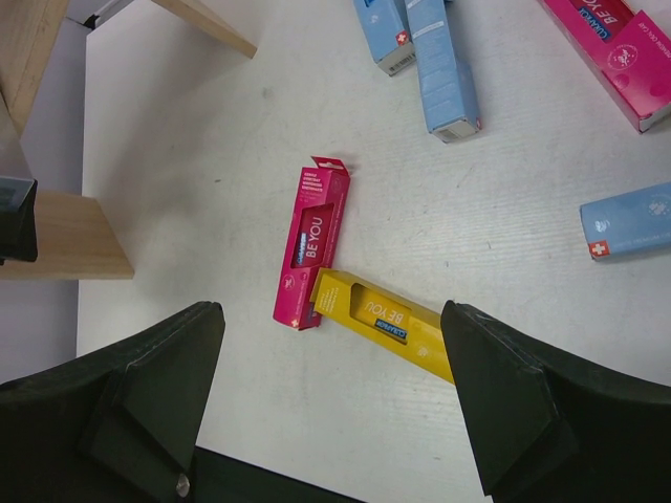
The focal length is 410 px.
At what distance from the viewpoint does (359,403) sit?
39.9cm

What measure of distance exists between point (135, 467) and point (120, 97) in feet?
2.54

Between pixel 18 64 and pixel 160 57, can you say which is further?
pixel 160 57

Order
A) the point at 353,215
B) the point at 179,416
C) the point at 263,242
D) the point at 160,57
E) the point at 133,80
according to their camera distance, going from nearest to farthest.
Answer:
the point at 179,416 < the point at 353,215 < the point at 263,242 < the point at 160,57 < the point at 133,80

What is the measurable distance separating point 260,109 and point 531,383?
1.589ft

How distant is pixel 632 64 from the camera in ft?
0.85

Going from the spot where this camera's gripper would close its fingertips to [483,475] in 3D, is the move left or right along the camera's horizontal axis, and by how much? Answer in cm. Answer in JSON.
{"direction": "right", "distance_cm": 4.4}

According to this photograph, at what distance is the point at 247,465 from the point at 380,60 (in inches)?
18.24

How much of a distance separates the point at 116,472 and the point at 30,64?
0.45 meters

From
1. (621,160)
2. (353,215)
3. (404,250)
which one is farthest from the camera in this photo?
(353,215)

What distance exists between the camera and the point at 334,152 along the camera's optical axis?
435 mm

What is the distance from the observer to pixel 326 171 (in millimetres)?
398

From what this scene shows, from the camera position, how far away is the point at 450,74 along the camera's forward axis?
0.33m

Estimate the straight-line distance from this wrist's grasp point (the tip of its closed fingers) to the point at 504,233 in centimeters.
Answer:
23.2

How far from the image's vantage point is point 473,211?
34.7cm

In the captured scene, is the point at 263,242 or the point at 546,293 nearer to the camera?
the point at 546,293

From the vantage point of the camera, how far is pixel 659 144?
0.905 feet

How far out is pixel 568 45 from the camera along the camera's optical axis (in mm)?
312

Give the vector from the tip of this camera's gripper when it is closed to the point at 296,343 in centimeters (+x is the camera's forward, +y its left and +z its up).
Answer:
(30.1, 3.7, -8.3)

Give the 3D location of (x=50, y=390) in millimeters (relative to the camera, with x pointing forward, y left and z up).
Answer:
(67, 47, -23)

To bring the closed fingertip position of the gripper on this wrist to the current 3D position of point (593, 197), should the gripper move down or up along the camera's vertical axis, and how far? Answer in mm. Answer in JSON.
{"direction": "up", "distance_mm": 57}

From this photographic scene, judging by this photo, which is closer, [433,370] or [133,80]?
[433,370]

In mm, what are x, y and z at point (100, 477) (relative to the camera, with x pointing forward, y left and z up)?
(74, 42, -41)

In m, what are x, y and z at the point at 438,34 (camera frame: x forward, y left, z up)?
(0.333, -0.086, 0.176)

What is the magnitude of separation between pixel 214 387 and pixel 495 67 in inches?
18.58

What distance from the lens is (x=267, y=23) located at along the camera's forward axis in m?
0.51

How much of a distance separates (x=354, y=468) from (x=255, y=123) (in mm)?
403
